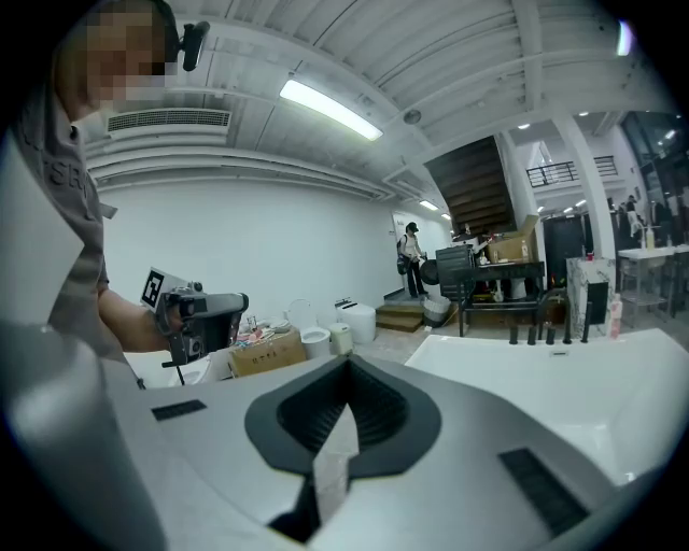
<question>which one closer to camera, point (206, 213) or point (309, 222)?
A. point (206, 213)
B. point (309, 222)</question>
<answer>A</answer>
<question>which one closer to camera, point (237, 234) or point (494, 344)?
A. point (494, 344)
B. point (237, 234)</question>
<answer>A</answer>
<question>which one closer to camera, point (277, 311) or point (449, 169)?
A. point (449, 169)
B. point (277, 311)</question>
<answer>B</answer>
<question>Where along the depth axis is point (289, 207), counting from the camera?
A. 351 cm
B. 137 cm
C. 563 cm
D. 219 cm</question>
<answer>D</answer>
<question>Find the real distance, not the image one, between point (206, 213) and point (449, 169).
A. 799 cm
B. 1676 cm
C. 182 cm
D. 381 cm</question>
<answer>D</answer>
